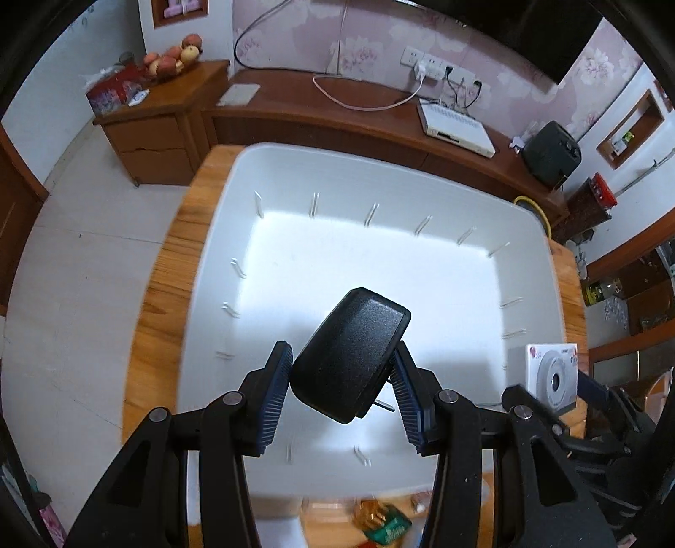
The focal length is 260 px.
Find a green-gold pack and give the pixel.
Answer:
(387,527)

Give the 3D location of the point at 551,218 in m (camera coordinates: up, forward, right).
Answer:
(0.325, 0.954, 1.077)

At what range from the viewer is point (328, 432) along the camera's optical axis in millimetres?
191

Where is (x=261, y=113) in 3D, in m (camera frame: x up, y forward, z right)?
(0.578, 0.723, -0.263)

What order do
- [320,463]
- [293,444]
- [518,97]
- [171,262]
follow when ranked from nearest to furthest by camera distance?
1. [320,463]
2. [293,444]
3. [171,262]
4. [518,97]

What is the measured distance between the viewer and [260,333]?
0.696 ft

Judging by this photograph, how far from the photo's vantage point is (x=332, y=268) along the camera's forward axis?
0.245 m

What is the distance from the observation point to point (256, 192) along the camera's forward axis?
0.216m

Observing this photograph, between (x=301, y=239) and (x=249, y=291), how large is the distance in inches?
2.79

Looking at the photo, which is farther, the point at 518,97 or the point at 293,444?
the point at 518,97

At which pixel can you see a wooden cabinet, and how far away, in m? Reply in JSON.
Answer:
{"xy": [338, 114], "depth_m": 0.756}

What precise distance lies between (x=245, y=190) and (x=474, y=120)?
1159mm

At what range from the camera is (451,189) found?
8.17 inches

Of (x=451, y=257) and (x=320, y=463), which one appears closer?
(x=320, y=463)

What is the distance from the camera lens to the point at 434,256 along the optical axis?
0.272m

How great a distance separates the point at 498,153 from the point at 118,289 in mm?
1703

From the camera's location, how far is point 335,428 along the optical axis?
193 mm

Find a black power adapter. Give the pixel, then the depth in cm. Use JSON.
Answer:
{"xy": [350, 354], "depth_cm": 10.5}

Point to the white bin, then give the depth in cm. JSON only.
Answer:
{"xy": [220, 236], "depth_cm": 16.0}

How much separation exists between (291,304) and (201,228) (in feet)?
0.412

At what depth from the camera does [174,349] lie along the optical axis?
0.193 meters
